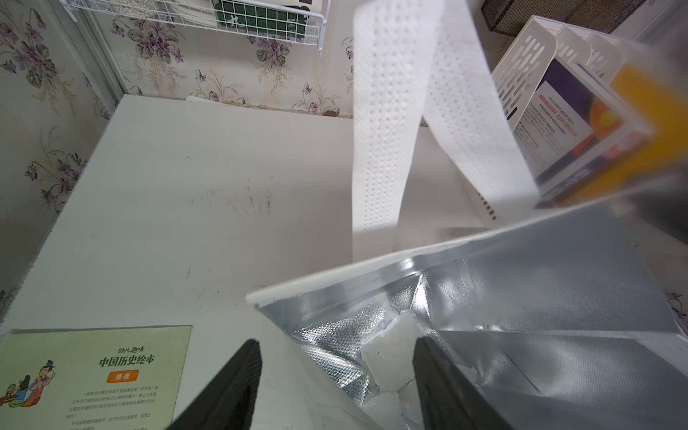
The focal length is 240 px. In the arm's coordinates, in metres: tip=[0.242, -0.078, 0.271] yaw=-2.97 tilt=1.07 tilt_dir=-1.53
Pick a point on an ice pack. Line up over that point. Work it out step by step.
Ice pack: at (391, 349)
Where the gripper would land: (291, 373)
Gap right in the image ≈ 0.129 m
Gap up in the image ≈ 0.024 m
Image right, in the arm's axes = (cos(yaw), sin(yaw)) = (cos(-2.97), sin(-2.97)) = (-0.985, -0.171)
Image up, in the arm's axes = (-sin(yaw), cos(yaw)) = (0.171, -0.985)
Move = gap right × image right + gap up × image up = 0.129 × (-0.985, -0.171) + 0.024 × (0.171, -0.985) = (-0.123, -0.046) m
Target = tip + move = (0.242, -0.078) + (-0.123, -0.046) = (0.119, -0.124) m
Length of the move = √((-0.123)² + (-0.046)²) = 0.131 m
Lined up already (within 0.02 m)? 0.131 ≥ 0.02, so no
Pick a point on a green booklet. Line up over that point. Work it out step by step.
Green booklet: at (92, 375)
Where the gripper would land: (291, 373)
Gap right in the image ≈ -0.221 m
Gap up in the image ≈ -0.004 m
Image right, in the arm's axes = (cos(yaw), sin(yaw)) = (cos(-2.97), sin(-2.97)) = (-0.985, -0.171)
Image up, in the arm's axes = (-sin(yaw), cos(yaw)) = (0.171, -0.985)
Move = gap right × image right + gap up × image up = -0.221 × (-0.985, -0.171) + (-0.004) × (0.171, -0.985) = (0.217, 0.042) m
Target = tip + move = (0.242, -0.078) + (0.217, 0.042) = (0.459, -0.036) m
Length of the move = √(0.217² + 0.042²) = 0.221 m
Lined up already (within 0.02 m)? 0.221 ≥ 0.02, so no
